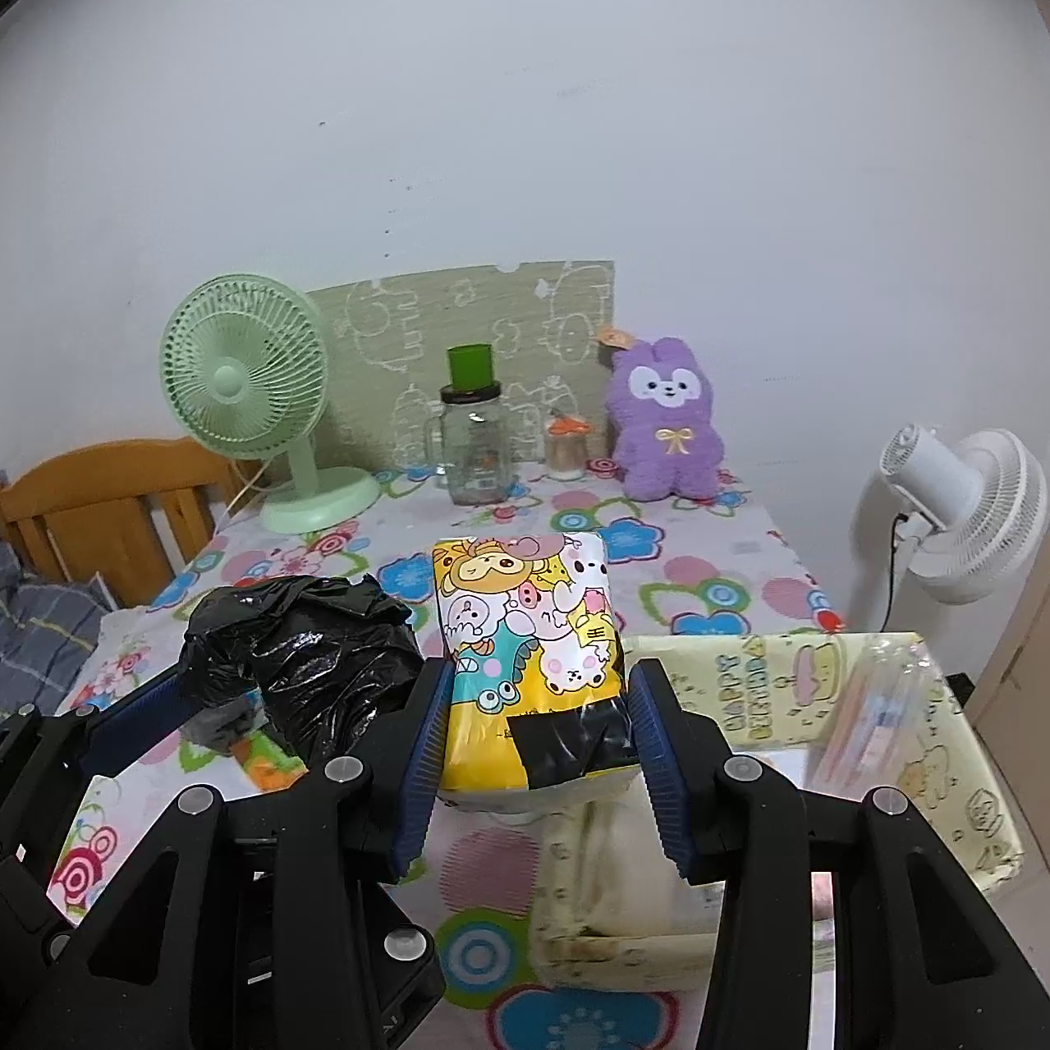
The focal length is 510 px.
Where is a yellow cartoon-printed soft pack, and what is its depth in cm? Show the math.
Location: (530, 624)
Edges: (455, 666), (623, 658)
Apparent span = √((623 − 455)² + (666 − 658)²) = 168 px
Actual span ≈ 4.2 cm
Distance = focal length × actual span ÷ apparent span = 510 × 4.2 ÷ 168 = 12.8 cm
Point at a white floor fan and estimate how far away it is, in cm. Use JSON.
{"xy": [957, 509], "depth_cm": 54.4}
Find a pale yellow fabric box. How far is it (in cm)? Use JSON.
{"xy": [875, 722], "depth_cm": 20.7}
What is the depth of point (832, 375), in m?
0.65
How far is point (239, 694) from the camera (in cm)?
13.2
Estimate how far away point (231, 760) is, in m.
0.29
